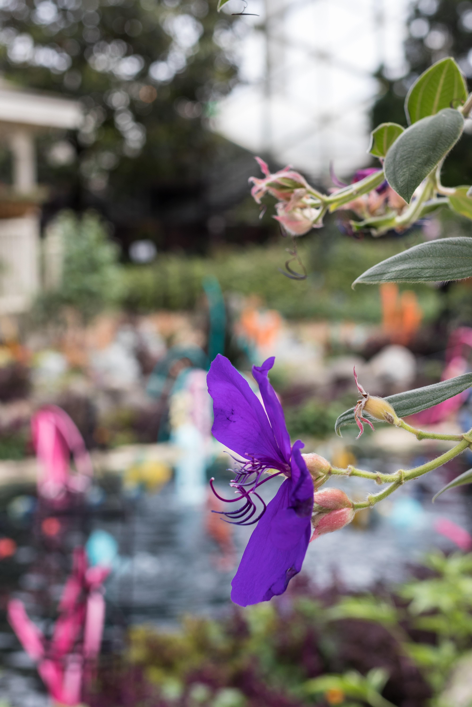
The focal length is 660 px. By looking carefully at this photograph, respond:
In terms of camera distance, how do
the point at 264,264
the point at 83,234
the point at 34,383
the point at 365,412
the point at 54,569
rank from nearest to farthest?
the point at 365,412 → the point at 54,569 → the point at 34,383 → the point at 83,234 → the point at 264,264

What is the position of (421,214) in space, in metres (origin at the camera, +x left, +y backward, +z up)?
(-0.12, -0.44, 0.09)

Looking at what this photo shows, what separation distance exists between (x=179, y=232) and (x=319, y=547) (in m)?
13.1

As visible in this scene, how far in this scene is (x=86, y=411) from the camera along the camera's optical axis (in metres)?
5.15

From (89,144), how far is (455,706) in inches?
589

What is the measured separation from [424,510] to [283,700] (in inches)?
92.9

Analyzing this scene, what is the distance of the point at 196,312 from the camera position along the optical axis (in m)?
10.5

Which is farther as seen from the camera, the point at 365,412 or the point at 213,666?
the point at 213,666

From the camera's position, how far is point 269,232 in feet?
48.6

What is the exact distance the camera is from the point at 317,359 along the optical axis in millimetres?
7441

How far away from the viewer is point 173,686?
227 centimetres

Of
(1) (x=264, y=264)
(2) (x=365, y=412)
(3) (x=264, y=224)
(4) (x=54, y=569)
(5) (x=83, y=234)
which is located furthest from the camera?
(3) (x=264, y=224)

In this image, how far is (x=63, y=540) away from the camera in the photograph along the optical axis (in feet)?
11.9

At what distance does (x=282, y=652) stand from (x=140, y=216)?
52.2 feet

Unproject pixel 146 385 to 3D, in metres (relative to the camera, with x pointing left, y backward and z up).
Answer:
(0.88, -6.49, -0.32)

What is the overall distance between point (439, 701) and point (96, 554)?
1.46m

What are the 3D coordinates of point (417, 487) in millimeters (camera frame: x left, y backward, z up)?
(-1093, -3973, -808)

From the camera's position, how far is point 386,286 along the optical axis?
8.91m

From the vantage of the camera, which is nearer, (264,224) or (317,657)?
(317,657)

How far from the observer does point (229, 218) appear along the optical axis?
15891 millimetres

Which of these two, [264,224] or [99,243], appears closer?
[99,243]

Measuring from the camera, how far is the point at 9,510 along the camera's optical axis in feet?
13.4

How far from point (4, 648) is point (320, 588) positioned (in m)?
1.34
